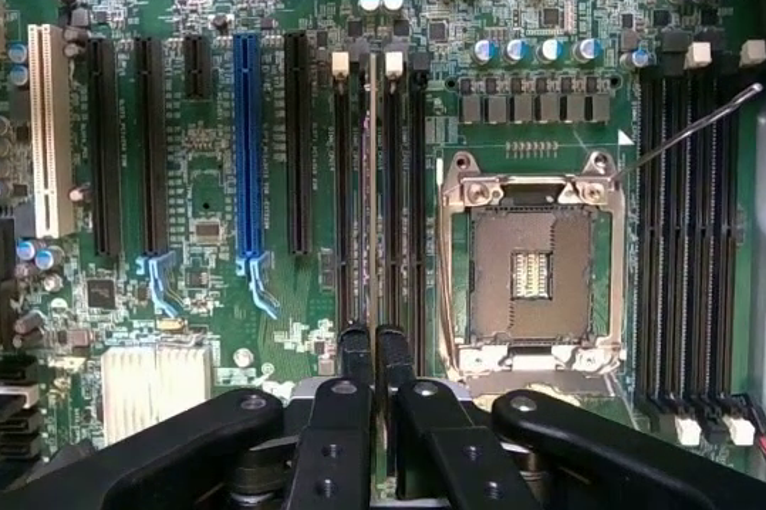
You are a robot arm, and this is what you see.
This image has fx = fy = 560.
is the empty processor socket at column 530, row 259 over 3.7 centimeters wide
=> Yes.
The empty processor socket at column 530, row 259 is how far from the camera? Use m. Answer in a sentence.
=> The empty processor socket at column 530, row 259 sits 0.231 meters from the camera.
